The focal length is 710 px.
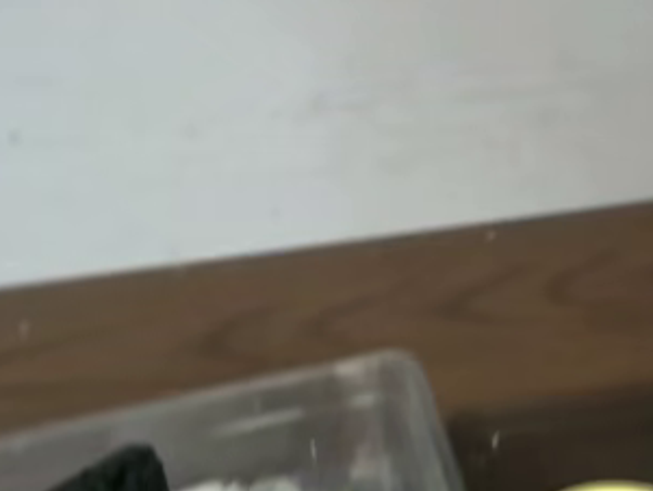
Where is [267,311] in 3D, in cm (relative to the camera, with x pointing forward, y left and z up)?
(60.9, 4.5, -5.5)

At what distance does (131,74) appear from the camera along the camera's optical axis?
0.548 m

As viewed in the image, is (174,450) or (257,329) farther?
(257,329)

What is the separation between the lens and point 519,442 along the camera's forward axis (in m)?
0.482

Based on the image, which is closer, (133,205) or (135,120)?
(135,120)

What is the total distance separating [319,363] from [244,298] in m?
0.101

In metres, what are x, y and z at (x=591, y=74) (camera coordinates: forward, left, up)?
(0.573, -0.226, 0.147)

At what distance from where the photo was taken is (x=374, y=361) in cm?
41.5

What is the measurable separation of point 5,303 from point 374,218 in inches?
12.42

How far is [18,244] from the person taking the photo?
0.635 m

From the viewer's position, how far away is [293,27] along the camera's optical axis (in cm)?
53.2

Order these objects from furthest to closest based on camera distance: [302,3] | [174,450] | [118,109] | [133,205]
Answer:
[133,205]
[118,109]
[302,3]
[174,450]

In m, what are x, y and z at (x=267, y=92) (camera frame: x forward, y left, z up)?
(0.563, 0.043, 0.119)

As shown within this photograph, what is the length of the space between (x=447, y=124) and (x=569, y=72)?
0.113 m

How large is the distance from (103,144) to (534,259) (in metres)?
0.371

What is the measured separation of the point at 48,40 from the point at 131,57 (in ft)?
0.174

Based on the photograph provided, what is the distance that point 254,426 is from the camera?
1.410 feet

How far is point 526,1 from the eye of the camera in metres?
0.529

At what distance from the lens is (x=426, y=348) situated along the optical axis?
55.9 cm

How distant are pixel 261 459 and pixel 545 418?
7.84 inches

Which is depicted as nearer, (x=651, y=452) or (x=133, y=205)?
(x=651, y=452)

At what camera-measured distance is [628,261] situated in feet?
1.991

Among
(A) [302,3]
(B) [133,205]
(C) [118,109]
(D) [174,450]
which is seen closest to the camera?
(D) [174,450]
